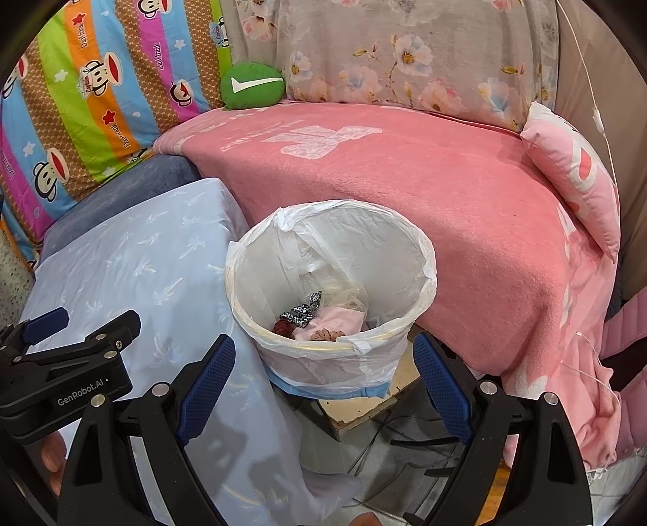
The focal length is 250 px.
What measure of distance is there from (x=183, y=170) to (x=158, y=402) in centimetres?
93.1

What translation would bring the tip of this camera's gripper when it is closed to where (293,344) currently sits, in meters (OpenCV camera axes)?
(-0.029, 0.026, 0.079)

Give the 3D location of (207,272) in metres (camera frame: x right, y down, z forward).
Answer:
(-0.153, 0.001, 0.301)

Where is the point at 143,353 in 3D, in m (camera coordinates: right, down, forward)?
(-0.206, 0.092, 0.218)

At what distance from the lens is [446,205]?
312 millimetres

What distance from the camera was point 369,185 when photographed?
1.187 ft

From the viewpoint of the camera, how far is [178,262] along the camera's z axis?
1.054 ft

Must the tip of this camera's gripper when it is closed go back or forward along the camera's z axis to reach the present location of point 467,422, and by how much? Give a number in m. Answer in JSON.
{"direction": "back", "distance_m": 0.069}

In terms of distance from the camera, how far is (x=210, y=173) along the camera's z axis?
2.184ft

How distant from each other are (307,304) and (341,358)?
10.01 inches

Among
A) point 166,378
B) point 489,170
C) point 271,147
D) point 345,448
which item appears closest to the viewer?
point 166,378

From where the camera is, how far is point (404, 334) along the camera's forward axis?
0.751 feet

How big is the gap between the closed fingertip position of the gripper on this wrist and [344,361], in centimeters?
10.9

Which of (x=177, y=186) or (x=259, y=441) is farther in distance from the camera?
(x=177, y=186)

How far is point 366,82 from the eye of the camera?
31.83 inches

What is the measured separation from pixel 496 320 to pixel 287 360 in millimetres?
291

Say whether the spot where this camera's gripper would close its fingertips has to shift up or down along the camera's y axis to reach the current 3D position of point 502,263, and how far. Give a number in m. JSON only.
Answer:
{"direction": "up", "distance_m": 0.048}

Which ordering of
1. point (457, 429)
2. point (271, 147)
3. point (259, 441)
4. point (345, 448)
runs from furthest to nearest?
1. point (345, 448)
2. point (271, 147)
3. point (259, 441)
4. point (457, 429)

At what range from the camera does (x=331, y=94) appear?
3.186 ft

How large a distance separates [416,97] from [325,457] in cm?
135.5

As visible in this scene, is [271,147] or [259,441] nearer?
[259,441]

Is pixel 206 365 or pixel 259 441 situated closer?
pixel 206 365

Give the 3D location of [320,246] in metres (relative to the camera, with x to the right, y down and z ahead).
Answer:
(-0.009, -0.042, 0.400)

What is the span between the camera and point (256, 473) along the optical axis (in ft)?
0.474

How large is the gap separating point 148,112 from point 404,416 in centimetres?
167.6

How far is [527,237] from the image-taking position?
0.866 ft

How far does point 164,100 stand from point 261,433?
4.334 feet
